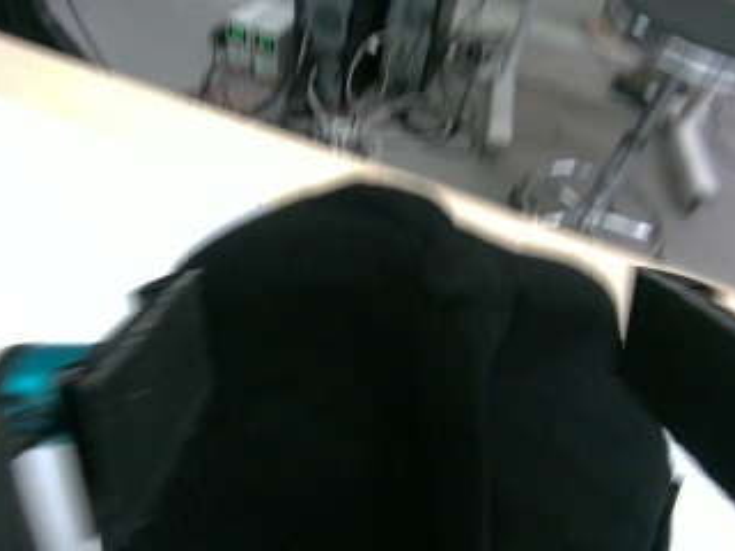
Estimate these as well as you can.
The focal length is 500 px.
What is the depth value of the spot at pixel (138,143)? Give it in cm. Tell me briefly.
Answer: Maybe 31.8 centimetres.
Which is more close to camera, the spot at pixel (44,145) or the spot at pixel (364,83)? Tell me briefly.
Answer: The spot at pixel (44,145) is closer to the camera.
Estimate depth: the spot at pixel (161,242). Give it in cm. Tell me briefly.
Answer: The depth is 24.7 centimetres.
